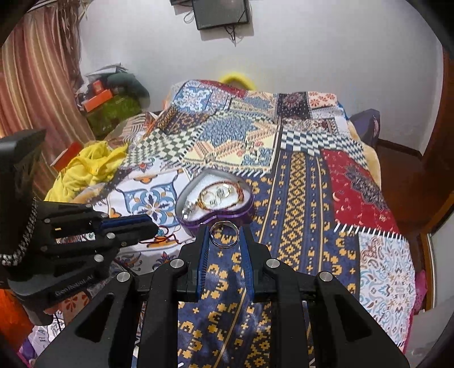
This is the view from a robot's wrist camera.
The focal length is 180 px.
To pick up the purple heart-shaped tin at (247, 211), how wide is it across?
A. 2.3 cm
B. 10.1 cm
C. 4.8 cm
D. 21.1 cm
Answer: B.
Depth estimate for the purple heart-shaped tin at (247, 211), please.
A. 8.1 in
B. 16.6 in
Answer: A.
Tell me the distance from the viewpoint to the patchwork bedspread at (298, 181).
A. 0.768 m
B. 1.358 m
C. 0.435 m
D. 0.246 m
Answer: D.
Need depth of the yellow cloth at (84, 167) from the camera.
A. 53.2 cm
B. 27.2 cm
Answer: A.
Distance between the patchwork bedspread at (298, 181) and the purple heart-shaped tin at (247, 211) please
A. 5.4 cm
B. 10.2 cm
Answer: B.
